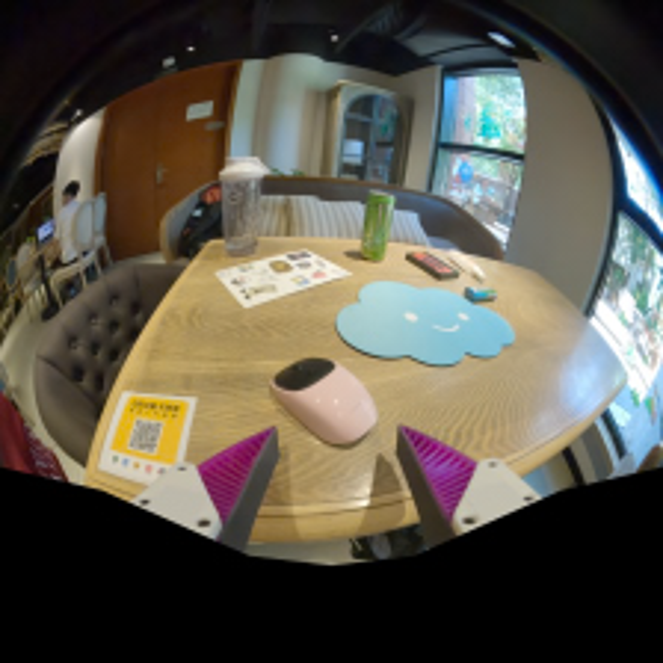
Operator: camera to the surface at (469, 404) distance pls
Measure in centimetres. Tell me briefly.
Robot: Roughly 25.4 cm.
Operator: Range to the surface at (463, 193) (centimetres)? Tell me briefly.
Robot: Depth: 192.6 cm.
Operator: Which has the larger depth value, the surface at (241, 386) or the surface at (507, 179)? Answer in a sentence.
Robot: That would be the surface at (507, 179).
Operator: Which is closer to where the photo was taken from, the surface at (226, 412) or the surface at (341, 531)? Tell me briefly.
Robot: Going with the surface at (341, 531).
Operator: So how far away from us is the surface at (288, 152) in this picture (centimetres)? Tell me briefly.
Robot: Approximately 236.2 cm.
